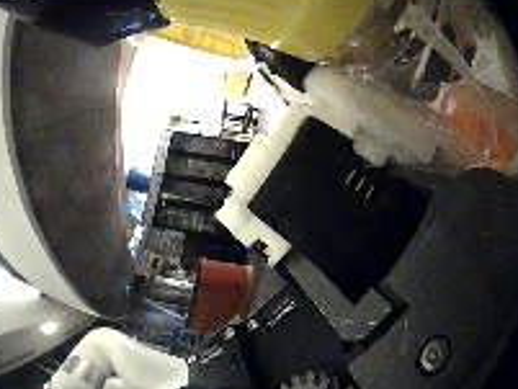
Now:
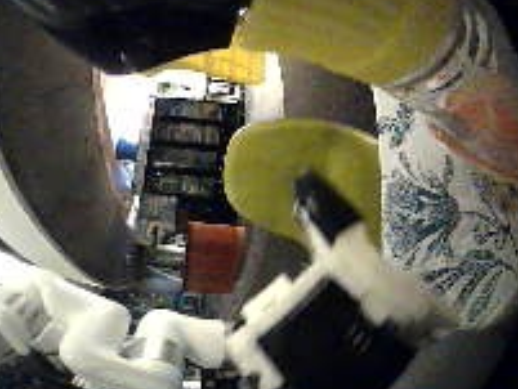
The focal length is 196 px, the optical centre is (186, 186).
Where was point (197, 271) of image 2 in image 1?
[199, 309]
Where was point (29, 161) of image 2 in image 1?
[46, 181]
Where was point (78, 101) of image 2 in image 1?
[100, 127]
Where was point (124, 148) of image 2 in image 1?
[136, 177]
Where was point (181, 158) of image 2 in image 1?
[192, 193]
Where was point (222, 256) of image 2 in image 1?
[228, 295]
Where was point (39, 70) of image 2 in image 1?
[68, 91]
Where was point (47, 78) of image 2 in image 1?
[74, 100]
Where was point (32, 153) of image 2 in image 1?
[49, 174]
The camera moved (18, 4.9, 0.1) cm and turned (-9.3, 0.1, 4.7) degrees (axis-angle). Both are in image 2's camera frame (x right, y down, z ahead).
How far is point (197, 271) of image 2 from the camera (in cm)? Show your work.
Same point in image 1: (199, 309)
Lens distortion: too large to triangulate
Depth by eye ~ 282.3 cm
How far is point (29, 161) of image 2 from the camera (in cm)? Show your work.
Same point in image 1: (46, 181)
Lens distortion: too large to triangulate
Depth by eye ~ 144.1 cm
